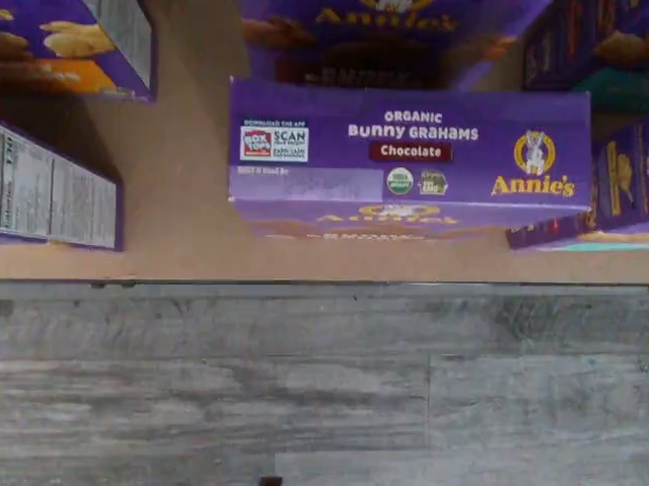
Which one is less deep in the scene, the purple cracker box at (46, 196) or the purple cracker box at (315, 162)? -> purple cracker box at (315, 162)
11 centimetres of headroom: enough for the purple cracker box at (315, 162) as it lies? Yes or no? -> no
